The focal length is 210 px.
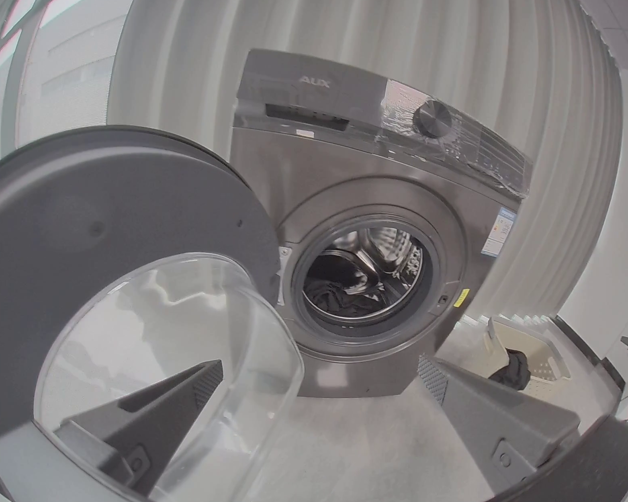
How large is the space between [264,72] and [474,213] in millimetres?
428

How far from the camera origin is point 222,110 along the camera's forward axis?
0.584 metres

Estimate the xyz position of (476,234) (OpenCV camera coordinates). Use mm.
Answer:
(332, -35, 361)

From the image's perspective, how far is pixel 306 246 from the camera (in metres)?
0.368

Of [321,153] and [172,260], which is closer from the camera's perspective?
[172,260]

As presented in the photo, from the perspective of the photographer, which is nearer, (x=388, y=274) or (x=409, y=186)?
(x=409, y=186)

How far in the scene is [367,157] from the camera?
0.293 meters

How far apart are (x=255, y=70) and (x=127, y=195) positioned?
26.3 centimetres

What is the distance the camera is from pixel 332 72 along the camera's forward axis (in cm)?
23.9

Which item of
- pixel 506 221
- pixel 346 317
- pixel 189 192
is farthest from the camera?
pixel 346 317

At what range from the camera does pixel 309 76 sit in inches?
9.37

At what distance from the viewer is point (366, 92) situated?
250 mm

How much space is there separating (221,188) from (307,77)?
215mm

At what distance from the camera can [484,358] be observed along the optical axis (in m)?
0.540

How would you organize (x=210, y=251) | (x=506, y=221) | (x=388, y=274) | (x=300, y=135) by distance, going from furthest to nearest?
(x=388, y=274)
(x=506, y=221)
(x=300, y=135)
(x=210, y=251)

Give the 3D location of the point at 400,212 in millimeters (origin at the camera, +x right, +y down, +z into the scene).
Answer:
(150, -67, 346)

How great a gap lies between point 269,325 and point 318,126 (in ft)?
0.896

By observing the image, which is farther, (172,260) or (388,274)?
(388,274)

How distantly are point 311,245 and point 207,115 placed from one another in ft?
2.017

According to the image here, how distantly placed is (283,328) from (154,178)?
7.78 inches

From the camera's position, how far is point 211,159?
15.0cm

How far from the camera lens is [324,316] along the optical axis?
0.519 m

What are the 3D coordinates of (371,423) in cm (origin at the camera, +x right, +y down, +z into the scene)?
(18.7, 56.3, 54.0)
